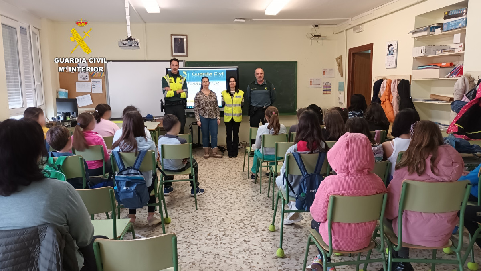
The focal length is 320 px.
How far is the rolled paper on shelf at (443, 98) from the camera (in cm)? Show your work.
Endpoints: (429, 96), (453, 100)
True span ≈ 34.5 cm
Span in the image = √((453 − 429)² + (100 − 96)²) = 24 px
Depth = focal length × true span / span in the image = 320 × 34.5 / 24 = 460.0 cm
